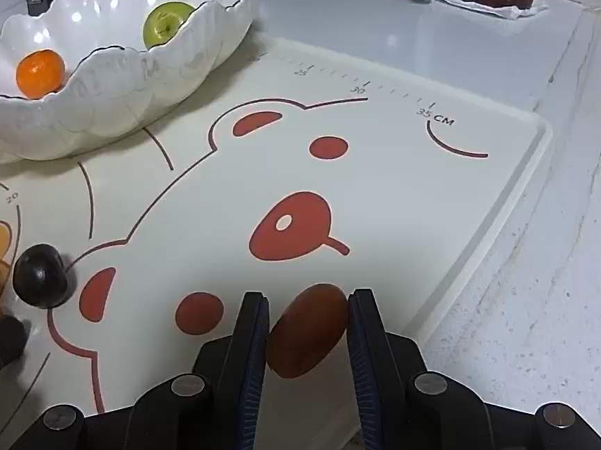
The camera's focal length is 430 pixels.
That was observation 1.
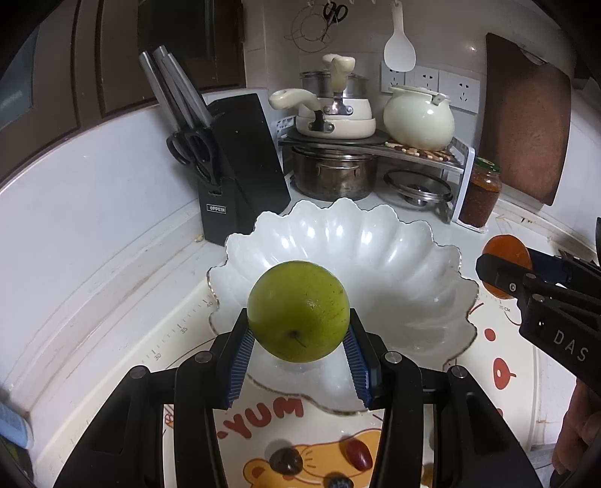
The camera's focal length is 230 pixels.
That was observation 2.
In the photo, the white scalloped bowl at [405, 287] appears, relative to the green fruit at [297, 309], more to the right.
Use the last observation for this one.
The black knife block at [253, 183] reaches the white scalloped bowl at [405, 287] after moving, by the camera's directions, 20.7 centimeters to the right, 15.0 centimeters down and 6.1 centimeters back.
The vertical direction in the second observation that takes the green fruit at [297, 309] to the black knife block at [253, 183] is up.
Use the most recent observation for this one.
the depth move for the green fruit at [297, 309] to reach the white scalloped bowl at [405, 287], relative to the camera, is farther
